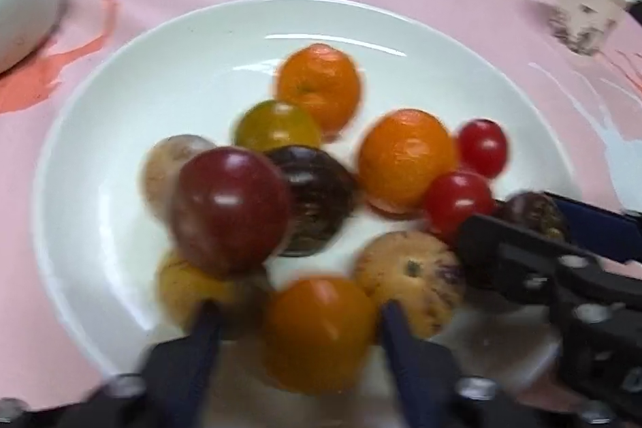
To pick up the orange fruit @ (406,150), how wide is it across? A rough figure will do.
4 centimetres
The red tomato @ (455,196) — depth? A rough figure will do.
15 centimetres
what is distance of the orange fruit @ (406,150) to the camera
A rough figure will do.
16 centimetres
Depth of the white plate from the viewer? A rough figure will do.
23 centimetres
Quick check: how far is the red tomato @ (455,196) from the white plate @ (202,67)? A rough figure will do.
16 centimetres
